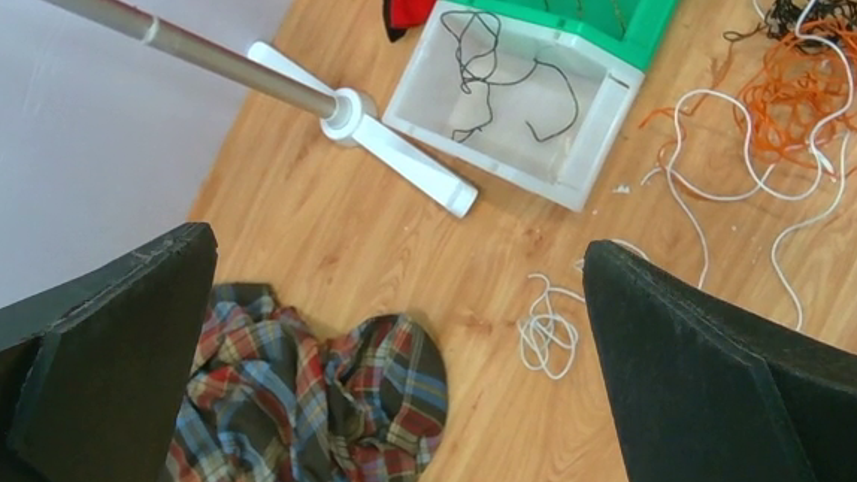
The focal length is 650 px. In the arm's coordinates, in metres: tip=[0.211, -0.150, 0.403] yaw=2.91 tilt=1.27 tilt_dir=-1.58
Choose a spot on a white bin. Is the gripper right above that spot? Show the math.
White bin: at (591, 72)
Going straight down, the gripper lands at: (722, 339)
Gap right in the image ≈ -0.064 m
Gap up in the image ≈ 0.208 m
Image right, in the arm's axes = (cos(yaw), sin(yaw)) = (cos(2.91), sin(2.91)) = (-0.973, 0.230)
Image up, in the arm's axes = (-sin(yaw), cos(yaw)) = (-0.230, -0.973)
Move = gap right · image right + gap up · image up = -0.064 · (-0.973, 0.230) + 0.208 · (-0.230, -0.973) = (0.014, -0.217) m
New position = tip + move = (0.211, -0.150) + (0.014, -0.217) = (0.225, -0.367) m
Distance to move = √(0.014² + (-0.217)²) = 0.217 m
Lined up (within 0.02 m)? 0.217 ≥ 0.02, so no
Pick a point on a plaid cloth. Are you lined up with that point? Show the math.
Plaid cloth: at (311, 420)
Going straight down, the gripper lands at: (722, 339)
Gap right in the image ≈ -0.314 m
Gap up in the image ≈ -0.065 m
Image right, in the arm's axes = (cos(yaw), sin(yaw)) = (cos(2.91), sin(2.91)) = (-0.973, 0.230)
Image up, in the arm's axes = (-sin(yaw), cos(yaw)) = (-0.230, -0.973)
Move = gap right · image right + gap up · image up = -0.314 · (-0.973, 0.230) + (-0.065) · (-0.230, -0.973) = (0.320, -0.009) m
New position = tip + move = (0.211, -0.150) + (0.320, -0.009) = (0.531, -0.159) m
Distance to move = √(0.320² + (-0.009)²) = 0.320 m
Lined up (within 0.02 m)? 0.320 ≥ 0.02, so no
